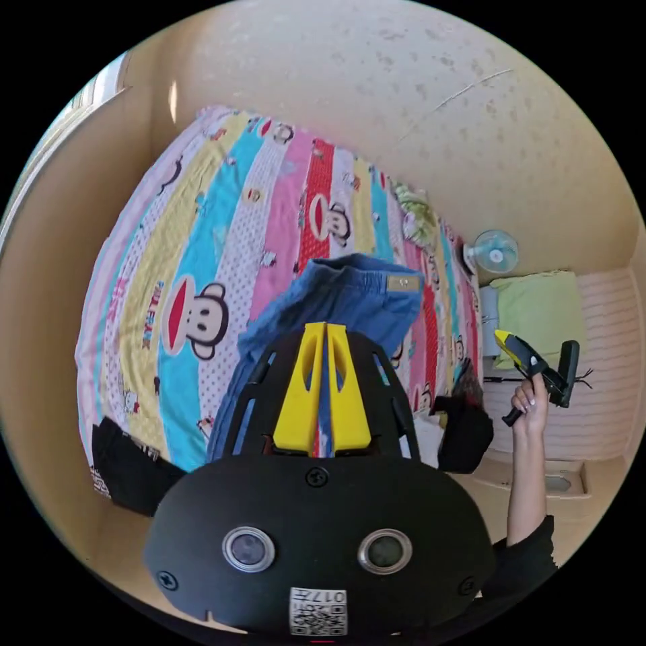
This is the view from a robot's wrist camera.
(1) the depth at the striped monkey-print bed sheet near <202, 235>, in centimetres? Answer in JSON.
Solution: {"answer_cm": 41.1}
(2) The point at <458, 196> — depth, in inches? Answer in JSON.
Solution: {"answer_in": 34.8}
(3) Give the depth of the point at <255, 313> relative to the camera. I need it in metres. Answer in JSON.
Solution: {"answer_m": 0.472}
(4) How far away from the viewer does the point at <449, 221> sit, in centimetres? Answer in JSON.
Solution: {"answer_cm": 112.0}
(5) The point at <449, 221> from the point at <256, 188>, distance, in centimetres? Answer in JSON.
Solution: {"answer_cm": 136.7}
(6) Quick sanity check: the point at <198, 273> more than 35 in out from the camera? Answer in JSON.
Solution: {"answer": false}
